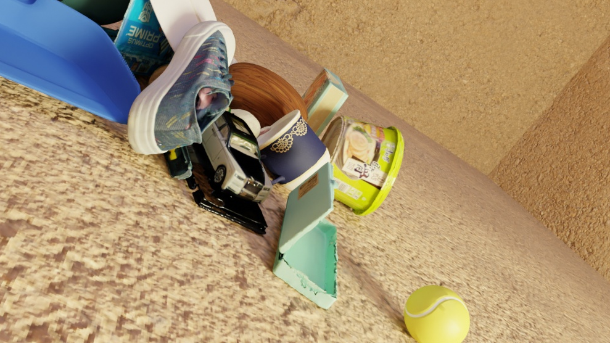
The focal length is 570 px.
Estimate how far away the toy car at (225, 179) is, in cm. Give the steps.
Edge pixels: (224, 112), (264, 234)
True size parallel to the image plane ~ 14.6 cm
Apparent size = sqrt((264 - 224)**2 + (234 - 112)**2) = 128 px
Depth = focal length * true size / apparent size = 570 * 14.6 / 128 = 65.0 cm
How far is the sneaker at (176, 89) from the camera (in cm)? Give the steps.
Edge pixels: (232, 32), (137, 153)
True size parallel to the image plane ~ 17.2 cm
Apparent size = sqrt((232 - 137)**2 + (153 - 32)**2) = 154 px
Depth = focal length * true size / apparent size = 570 * 17.2 / 154 = 63.7 cm
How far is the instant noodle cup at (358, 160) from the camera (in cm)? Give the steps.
Edge pixels: (362, 121), (362, 215)
True size parallel to the image plane ~ 14.4 cm
Apparent size = 215 - 121 = 94 px
Depth = focal length * true size / apparent size = 570 * 14.4 / 94 = 87.3 cm
